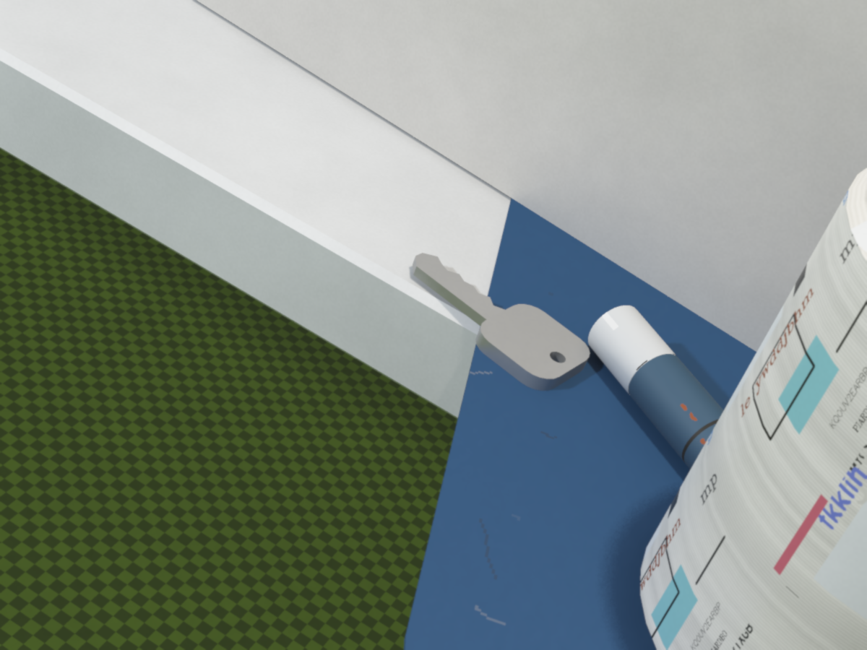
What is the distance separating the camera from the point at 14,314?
134.9 centimetres

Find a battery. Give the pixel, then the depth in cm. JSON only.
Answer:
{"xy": [656, 380], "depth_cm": 34.0}

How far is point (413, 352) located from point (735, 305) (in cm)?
8.5

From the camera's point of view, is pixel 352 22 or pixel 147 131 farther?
pixel 352 22

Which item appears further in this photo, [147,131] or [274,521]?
[274,521]

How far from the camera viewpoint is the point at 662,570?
28.3 centimetres

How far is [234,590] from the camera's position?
1.18m

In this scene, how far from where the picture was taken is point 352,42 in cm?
41.6

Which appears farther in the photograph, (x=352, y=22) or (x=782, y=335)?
(x=352, y=22)

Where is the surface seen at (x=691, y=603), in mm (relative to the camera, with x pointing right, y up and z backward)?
(47, -51, -271)

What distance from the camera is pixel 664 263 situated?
389mm

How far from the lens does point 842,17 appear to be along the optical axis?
0.34m

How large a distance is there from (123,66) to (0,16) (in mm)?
36

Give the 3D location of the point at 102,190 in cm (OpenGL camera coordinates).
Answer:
(-8.7, 3.6, -39.2)

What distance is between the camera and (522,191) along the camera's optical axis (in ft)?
1.33

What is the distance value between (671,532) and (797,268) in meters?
0.11

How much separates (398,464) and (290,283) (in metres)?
0.98

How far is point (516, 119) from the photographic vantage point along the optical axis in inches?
15.62
